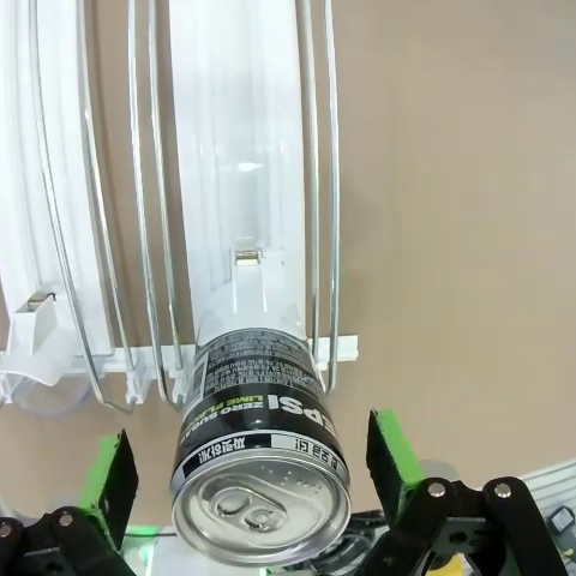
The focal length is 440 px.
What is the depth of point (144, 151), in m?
0.217
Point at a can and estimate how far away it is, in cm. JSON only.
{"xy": [259, 485], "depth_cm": 11.4}
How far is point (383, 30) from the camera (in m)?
0.196
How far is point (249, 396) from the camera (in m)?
0.134
